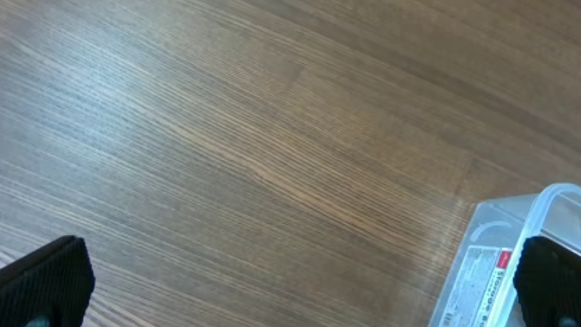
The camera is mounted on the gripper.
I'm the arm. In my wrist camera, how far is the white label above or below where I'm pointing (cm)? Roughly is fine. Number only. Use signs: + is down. +17
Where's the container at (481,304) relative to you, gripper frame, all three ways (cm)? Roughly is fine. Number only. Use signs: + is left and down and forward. -11, +17, +13
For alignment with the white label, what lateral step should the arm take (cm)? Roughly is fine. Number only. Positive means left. -12
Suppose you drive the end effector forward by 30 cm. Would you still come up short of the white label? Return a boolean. False
